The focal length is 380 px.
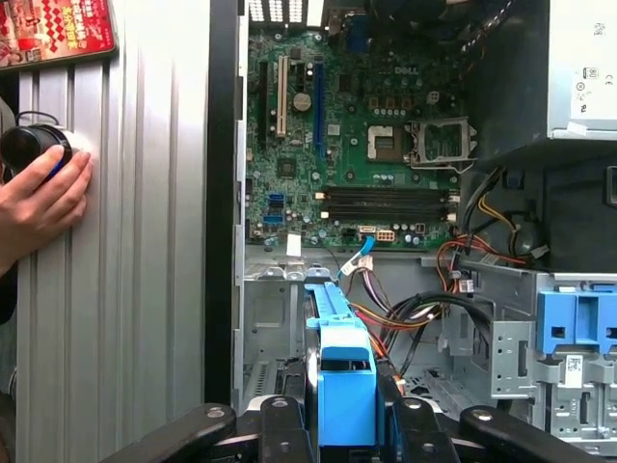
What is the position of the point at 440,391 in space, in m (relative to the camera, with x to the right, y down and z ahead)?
(0.139, 0.163, 0.400)

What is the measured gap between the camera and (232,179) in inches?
10.73

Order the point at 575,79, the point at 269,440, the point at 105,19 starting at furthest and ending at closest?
the point at 105,19, the point at 575,79, the point at 269,440

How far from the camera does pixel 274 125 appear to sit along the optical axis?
1.388 ft

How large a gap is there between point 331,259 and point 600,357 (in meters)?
0.259

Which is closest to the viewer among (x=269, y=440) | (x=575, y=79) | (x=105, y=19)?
(x=269, y=440)

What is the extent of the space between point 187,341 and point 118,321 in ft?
0.275

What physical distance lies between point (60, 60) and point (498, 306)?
532 millimetres

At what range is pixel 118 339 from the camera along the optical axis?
443mm

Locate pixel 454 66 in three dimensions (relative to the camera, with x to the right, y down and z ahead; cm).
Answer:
(16.7, -19.4, 43.2)

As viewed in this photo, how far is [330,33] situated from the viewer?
41.3 centimetres

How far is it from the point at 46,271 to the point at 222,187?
0.300 metres

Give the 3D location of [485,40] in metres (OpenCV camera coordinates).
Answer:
(0.182, -0.201, 0.389)

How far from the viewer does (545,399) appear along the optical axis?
29.6 cm

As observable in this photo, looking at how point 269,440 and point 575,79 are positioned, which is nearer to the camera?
point 269,440

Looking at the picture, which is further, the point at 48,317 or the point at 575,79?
the point at 48,317

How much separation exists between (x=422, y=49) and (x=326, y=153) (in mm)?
163

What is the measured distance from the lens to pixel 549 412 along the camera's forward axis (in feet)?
0.970

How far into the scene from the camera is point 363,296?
445 millimetres

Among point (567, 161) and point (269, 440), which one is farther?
point (567, 161)

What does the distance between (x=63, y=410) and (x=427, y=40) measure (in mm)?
600

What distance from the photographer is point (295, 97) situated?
0.421m

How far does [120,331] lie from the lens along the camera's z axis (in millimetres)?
442
